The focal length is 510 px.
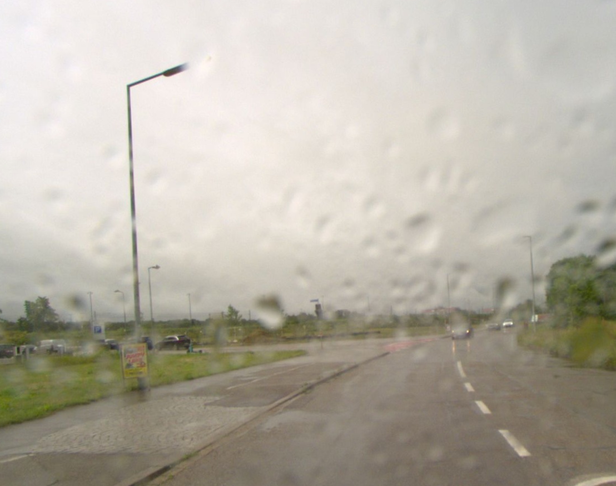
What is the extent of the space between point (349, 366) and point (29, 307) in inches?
1681

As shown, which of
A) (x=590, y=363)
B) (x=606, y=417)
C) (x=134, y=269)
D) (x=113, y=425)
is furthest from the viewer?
(x=590, y=363)

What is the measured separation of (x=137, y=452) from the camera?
710cm

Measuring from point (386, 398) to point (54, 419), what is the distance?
6.75m

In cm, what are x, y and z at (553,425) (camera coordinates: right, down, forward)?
(386, 281, 711)

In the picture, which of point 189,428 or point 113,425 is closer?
point 189,428

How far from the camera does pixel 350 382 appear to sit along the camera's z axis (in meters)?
14.8

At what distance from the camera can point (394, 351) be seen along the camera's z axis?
2883 cm

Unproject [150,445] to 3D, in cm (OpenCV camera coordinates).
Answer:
(-229, 302, 755)

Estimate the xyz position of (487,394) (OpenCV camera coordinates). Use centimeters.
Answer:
(407, 337, 1054)

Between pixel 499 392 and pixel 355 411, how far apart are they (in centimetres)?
368

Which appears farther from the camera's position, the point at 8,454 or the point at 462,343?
the point at 462,343

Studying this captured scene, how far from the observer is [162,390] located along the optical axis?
1451 cm

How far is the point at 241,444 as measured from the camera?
24.3 ft

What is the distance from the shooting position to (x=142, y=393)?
13.9 m

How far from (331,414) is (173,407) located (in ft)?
12.3

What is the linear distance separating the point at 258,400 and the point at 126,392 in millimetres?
4315

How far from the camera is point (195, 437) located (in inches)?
312

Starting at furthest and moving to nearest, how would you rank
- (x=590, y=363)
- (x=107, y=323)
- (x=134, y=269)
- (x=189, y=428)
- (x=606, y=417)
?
(x=107, y=323)
(x=590, y=363)
(x=134, y=269)
(x=189, y=428)
(x=606, y=417)

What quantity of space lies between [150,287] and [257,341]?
750 inches

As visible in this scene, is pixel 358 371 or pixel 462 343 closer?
pixel 358 371

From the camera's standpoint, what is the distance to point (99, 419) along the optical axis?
1028 cm

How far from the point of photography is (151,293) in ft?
142
